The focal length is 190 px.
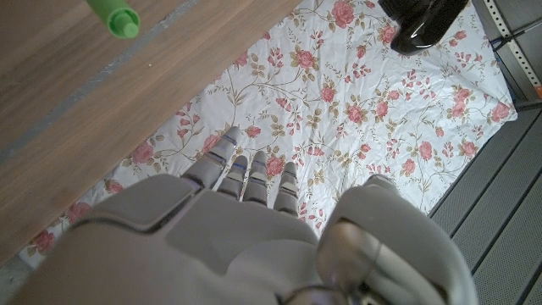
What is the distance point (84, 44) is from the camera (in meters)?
0.18

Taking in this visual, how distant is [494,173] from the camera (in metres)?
1.11

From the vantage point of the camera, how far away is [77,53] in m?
0.18

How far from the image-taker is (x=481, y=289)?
3.432ft

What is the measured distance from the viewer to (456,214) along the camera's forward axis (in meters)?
1.10

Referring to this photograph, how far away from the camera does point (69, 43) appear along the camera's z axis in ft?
0.57

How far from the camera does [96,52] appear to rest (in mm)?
195
